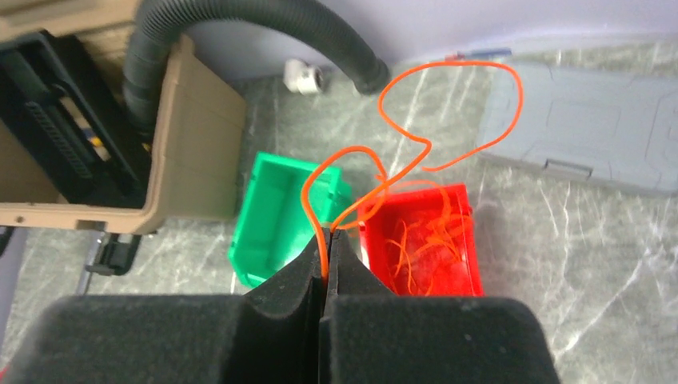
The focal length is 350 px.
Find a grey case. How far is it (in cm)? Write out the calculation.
Position in the image: (594, 135)
Endpoints: (578, 180), (590, 70)
Size in the image = √((590 - 578)² + (180 - 70)²) = 111 px
Physical size ≈ 11.9 cm
Depth = focal length · physical size / size in the image = 350 · 11.9 / 111 = 37.5 cm
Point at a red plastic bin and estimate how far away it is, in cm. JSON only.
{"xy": [410, 207], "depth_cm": 40.8}
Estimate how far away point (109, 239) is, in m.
0.435
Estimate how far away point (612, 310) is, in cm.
36.6
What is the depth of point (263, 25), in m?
0.358
